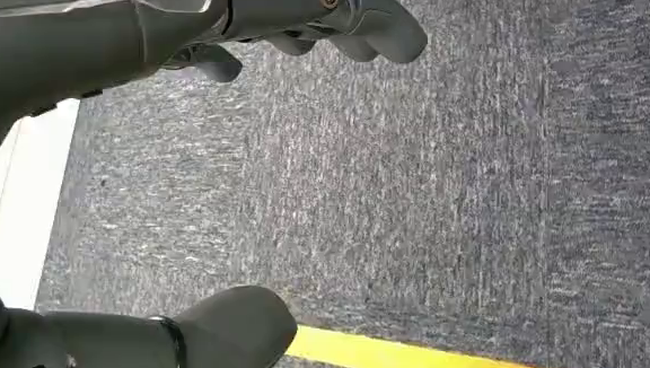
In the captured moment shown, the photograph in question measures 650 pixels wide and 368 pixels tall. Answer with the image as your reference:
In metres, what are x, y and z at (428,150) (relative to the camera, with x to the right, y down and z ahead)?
(0.136, -0.044, 0.650)

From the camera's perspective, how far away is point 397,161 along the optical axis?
67.0 cm

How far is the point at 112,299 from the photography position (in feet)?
3.09

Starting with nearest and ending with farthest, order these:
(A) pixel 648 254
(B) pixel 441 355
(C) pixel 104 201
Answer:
(A) pixel 648 254 < (B) pixel 441 355 < (C) pixel 104 201

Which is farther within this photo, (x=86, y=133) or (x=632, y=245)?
(x=86, y=133)

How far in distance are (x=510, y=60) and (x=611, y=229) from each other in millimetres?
233

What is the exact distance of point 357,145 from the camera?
0.71 m

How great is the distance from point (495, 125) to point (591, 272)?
0.20m

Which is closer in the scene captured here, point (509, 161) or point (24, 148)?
point (509, 161)

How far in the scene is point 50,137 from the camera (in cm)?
107.0

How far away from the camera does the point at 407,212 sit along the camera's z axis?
65.0cm

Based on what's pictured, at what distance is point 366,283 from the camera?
0.66m

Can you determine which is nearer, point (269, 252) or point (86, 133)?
point (269, 252)

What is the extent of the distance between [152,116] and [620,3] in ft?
2.66

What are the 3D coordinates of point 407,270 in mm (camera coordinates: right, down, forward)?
(106, 111, 635)

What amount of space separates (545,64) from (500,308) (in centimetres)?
29.5

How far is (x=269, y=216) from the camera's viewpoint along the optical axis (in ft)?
2.53

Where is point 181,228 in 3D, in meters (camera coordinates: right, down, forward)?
(-0.264, 0.082, 0.875)

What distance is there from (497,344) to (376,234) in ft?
0.66

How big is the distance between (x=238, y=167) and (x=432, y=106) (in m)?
0.35

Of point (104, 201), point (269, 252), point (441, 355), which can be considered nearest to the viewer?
point (441, 355)

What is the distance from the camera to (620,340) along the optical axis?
50.1 centimetres

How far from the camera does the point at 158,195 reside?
92.1 cm
